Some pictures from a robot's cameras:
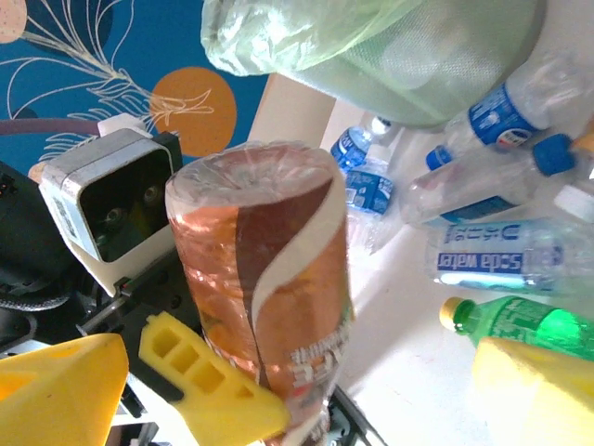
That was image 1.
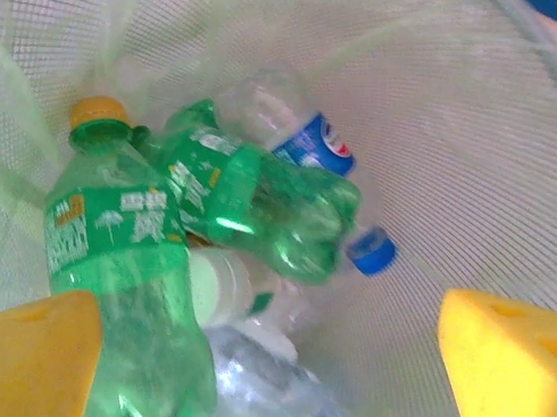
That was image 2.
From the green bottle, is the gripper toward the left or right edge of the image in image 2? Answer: right
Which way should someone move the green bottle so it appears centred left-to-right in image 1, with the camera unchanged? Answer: left
